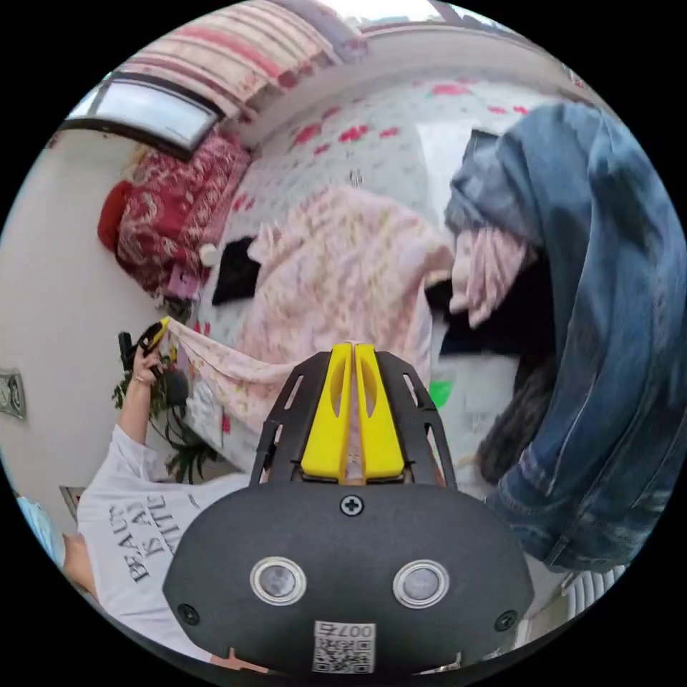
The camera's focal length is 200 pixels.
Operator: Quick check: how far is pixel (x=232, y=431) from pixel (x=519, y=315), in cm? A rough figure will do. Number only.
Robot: 92
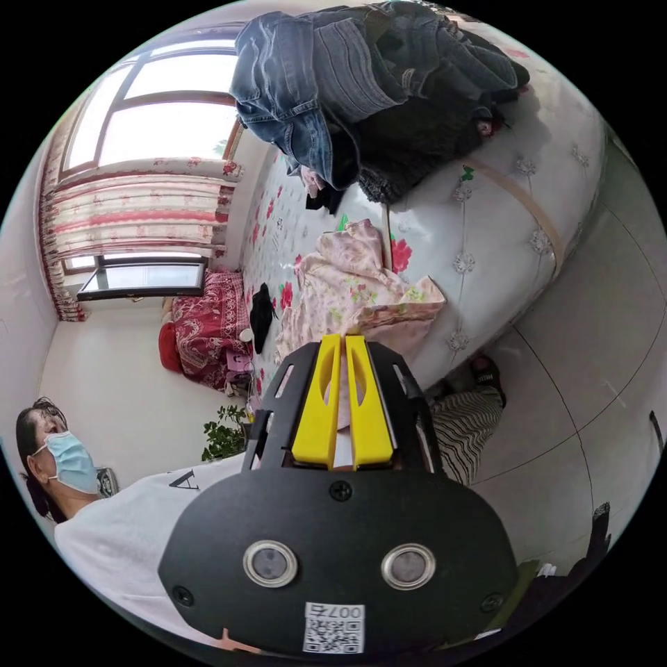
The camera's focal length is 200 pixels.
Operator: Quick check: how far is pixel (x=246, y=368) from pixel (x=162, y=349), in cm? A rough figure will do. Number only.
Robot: 90
